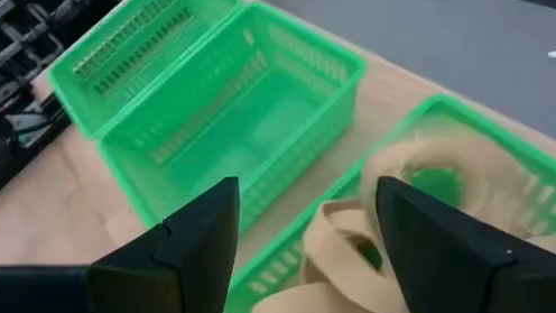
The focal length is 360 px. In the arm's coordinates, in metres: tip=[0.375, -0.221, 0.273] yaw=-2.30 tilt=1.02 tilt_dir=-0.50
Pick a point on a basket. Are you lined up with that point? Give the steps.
Basket: at (178, 6)
Where the gripper would land if it went straight down: (342, 240)
Error right in the image ≈ -0.133 m
Error up in the image ≈ 0.242 m
Image right, in the arm's axes = (cos(yaw), sin(yaw)) = (cos(-2.30), sin(-2.30)) = (-0.666, -0.746)
Image up, in the arm's axes = (-sin(yaw), cos(yaw)) = (0.746, -0.666)
Move = error right * image right + error up * image up = -0.133 * (-0.666, -0.746) + 0.242 * (0.746, -0.666) = (0.269, -0.062) m
New position = tip + move = (0.375, -0.221) + (0.269, -0.062) = (0.644, -0.283) m
Length of the move = sqrt(0.269^2 + (-0.062)^2) = 0.276 m
Lined up (within 0.02 m)? 0.276 >= 0.02, so no
